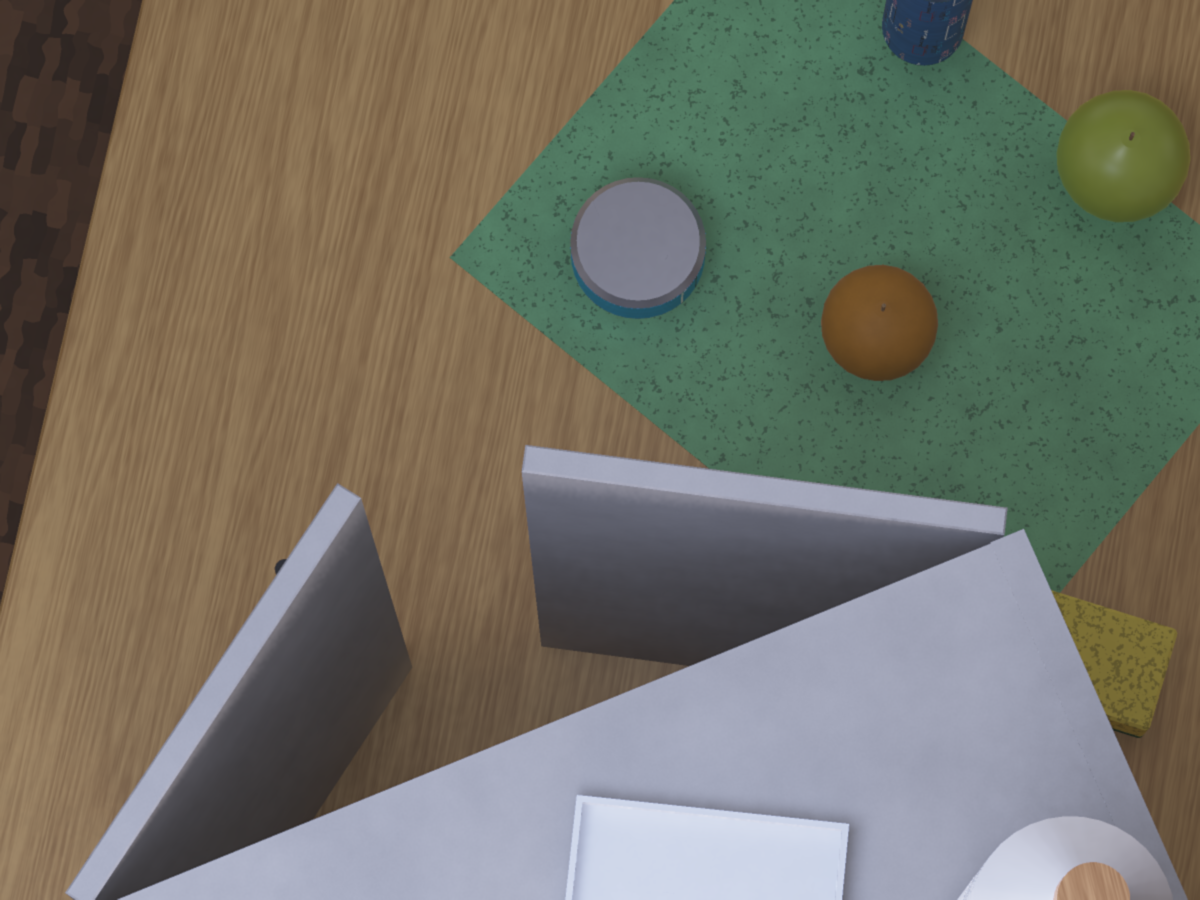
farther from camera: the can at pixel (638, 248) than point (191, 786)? yes
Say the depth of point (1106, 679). 2.49m
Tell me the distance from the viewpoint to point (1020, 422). 2.56m
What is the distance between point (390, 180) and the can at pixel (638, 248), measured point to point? 0.17m
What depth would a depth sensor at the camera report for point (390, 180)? 2.60m
